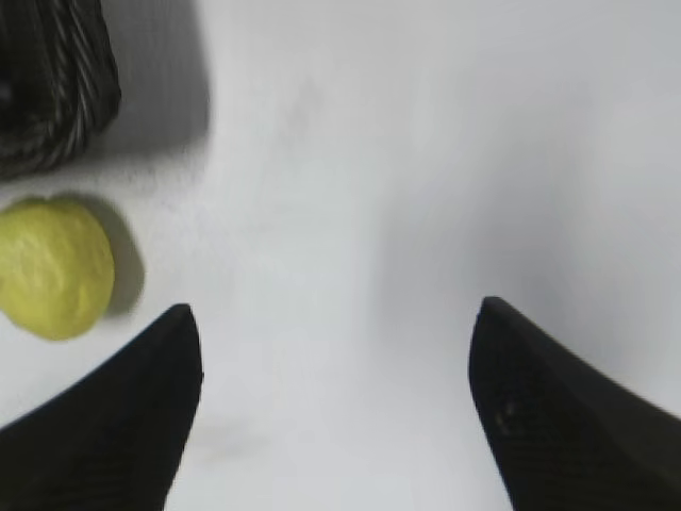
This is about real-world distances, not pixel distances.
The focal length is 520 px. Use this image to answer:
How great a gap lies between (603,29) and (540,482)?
288mm

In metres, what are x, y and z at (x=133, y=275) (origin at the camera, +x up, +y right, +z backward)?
(-0.025, -0.133, -0.334)

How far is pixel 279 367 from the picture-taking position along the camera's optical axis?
336mm

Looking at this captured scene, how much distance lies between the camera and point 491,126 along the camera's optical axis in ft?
1.017

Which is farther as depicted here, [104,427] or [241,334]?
[241,334]

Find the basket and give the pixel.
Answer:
(48,86)

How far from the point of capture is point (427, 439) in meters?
0.336

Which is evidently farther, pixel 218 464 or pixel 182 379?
pixel 218 464

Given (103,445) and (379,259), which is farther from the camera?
(379,259)

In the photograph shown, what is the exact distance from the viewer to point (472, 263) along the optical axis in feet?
1.050

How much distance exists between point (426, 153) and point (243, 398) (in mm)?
195

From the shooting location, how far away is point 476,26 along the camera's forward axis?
11.95 inches

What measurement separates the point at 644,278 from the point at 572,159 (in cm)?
8.4

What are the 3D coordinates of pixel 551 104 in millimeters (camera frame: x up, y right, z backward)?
(76, 122, -306)

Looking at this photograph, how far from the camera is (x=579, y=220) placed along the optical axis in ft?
1.027

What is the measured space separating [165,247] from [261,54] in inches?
5.24

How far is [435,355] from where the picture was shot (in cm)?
32.9

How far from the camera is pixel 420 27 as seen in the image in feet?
1.004

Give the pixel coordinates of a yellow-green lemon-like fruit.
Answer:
(52, 269)
